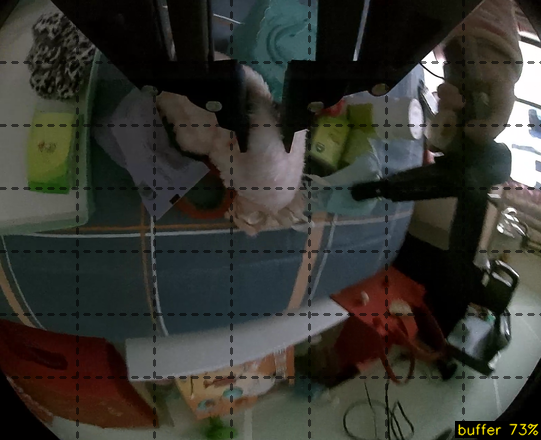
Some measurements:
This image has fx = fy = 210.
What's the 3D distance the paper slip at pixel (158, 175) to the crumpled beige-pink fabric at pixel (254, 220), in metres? 0.101 metres
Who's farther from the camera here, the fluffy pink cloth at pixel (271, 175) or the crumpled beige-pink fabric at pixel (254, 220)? The crumpled beige-pink fabric
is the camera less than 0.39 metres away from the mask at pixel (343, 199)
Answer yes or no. Yes
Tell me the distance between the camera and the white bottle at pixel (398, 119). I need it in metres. 0.176 metres
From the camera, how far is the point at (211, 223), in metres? 0.203 metres
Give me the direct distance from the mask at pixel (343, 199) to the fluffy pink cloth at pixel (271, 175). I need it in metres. 0.131 metres
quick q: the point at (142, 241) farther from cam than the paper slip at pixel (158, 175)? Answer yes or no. Yes
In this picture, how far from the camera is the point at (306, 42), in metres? 0.099 metres
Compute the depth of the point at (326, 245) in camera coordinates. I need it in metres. 0.305 metres
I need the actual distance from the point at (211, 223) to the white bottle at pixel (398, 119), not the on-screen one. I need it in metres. 0.226 metres
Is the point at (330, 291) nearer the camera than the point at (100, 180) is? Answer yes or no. No
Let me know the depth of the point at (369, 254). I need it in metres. 0.392 metres
